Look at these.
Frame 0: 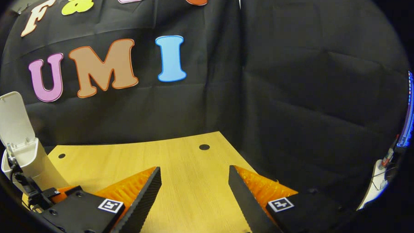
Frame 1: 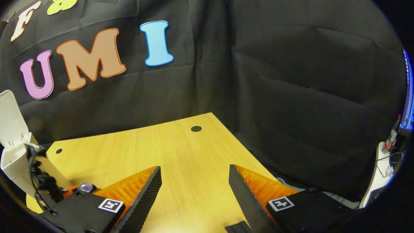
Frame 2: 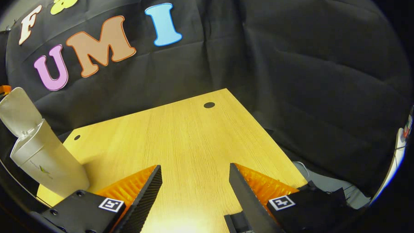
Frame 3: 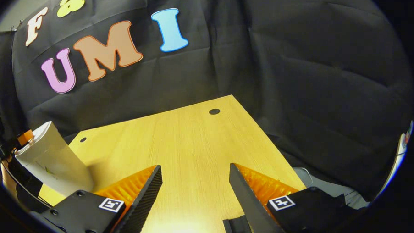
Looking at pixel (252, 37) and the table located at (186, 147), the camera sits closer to the table located at (186, 147).
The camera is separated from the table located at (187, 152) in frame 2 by 528 mm.
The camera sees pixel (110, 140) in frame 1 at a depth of 712 mm.
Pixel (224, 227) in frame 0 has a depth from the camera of 325 mm.
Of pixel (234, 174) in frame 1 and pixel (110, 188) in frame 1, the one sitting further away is pixel (234, 174) in frame 1.
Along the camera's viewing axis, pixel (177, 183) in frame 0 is 537 mm out.
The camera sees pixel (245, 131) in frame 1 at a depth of 1198 mm.
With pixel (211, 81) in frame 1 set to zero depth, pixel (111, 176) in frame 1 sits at -523 mm.
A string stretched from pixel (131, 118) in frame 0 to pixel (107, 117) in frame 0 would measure 146 mm.
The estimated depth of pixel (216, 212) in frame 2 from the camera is 303 mm.
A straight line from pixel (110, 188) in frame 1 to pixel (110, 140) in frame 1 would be 779 mm long.
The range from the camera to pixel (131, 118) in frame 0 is 793 mm.
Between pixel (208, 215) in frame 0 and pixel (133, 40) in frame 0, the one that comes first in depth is pixel (208, 215) in frame 0.
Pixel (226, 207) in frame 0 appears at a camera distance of 409 mm.
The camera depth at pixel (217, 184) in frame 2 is 386 mm.
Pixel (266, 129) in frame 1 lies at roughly 1023 mm from the camera.
